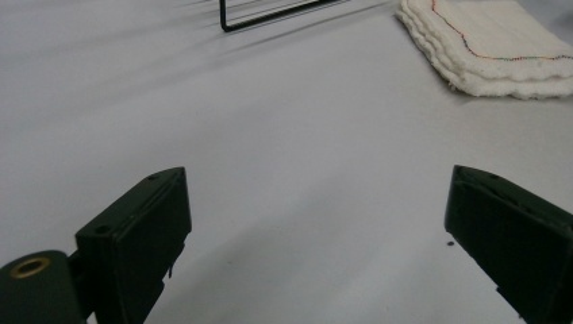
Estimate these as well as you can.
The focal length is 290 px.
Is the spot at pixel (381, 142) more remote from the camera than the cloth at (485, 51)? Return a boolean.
False
